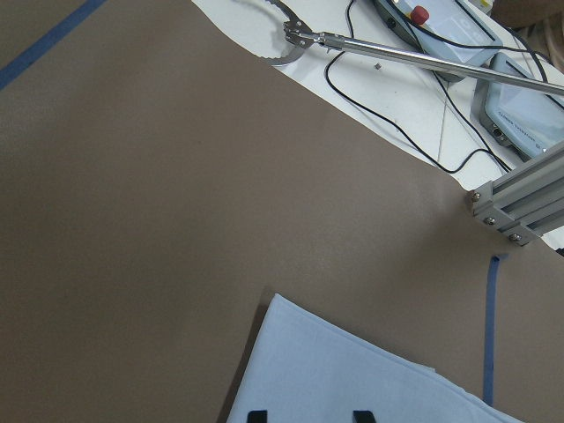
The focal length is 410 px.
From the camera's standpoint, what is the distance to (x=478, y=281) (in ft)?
1.175

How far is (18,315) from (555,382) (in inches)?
15.77

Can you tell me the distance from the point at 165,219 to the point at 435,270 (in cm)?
22.2

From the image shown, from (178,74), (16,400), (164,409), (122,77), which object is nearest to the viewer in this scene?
(16,400)

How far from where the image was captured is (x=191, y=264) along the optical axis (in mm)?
252

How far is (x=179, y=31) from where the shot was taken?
33.3 cm

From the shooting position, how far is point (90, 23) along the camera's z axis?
299 millimetres

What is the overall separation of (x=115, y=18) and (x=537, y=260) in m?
0.438

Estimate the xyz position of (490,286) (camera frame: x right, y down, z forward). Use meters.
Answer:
(0.184, 0.064, 0.362)

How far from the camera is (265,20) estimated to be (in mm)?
557

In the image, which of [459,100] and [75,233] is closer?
[75,233]

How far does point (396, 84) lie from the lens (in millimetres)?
628

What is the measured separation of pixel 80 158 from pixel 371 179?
22.7 centimetres

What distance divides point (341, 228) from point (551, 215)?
0.638ft

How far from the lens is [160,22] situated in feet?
1.078

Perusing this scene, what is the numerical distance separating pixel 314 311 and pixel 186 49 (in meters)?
0.226

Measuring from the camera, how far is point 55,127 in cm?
25.2

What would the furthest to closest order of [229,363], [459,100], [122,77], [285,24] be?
[459,100] > [285,24] > [122,77] > [229,363]

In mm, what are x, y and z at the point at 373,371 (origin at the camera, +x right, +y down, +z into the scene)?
(61, 105, 274)

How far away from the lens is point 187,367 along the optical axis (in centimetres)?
22.5

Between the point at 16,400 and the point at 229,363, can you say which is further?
the point at 229,363

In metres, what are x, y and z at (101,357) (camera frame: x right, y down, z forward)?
(-0.092, 0.073, 0.209)

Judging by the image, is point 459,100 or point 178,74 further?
point 459,100
